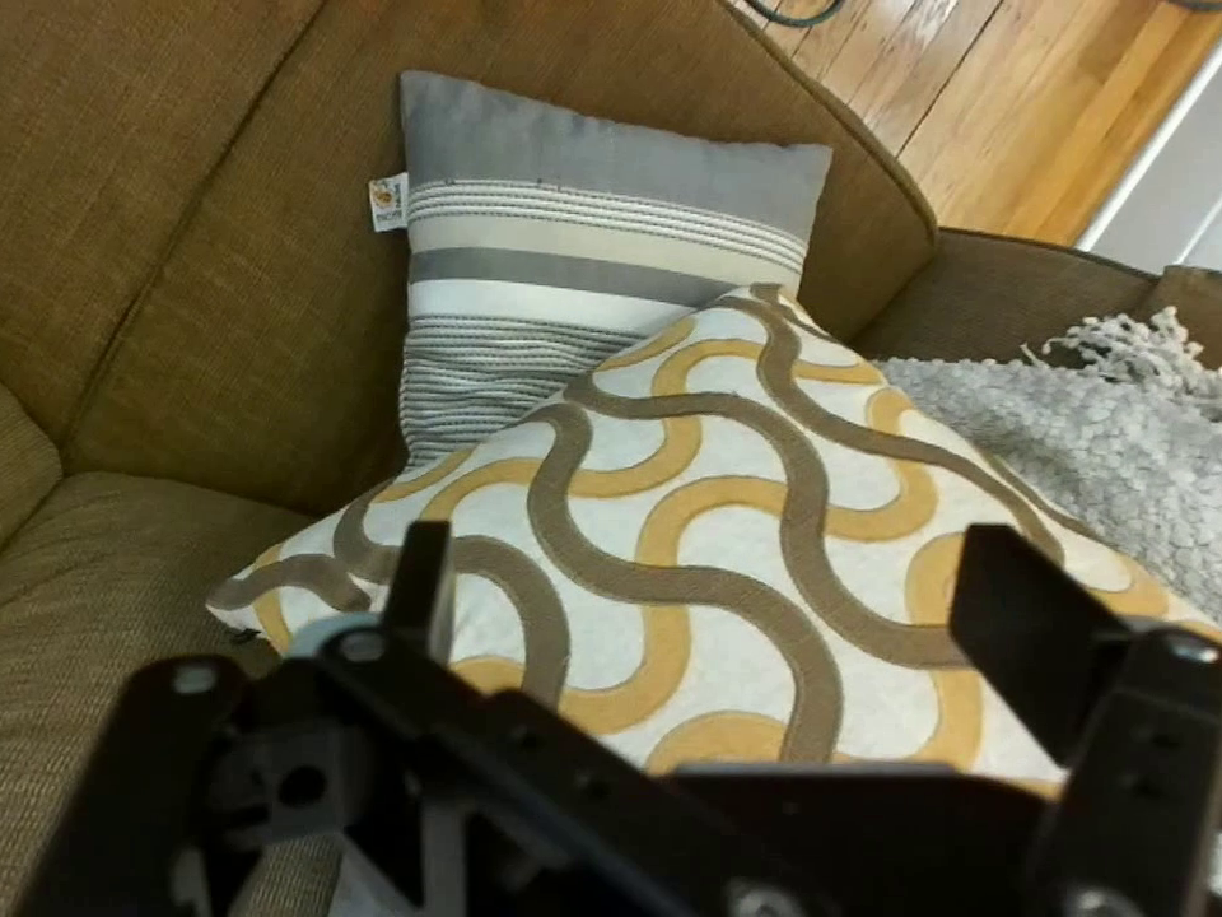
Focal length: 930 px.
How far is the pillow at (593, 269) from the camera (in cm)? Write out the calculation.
True size ~ 31.5 cm
Endpoints: (411, 269), (801, 270)
Apparent size = sqrt((801 - 411)**2 + (270 - 269)**2) = 390 px
Depth = focal length * true size / apparent size = 930 * 31.5 / 390 = 75.1 cm
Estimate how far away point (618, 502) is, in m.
0.492
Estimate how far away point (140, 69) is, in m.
0.682
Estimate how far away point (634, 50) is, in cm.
73.8
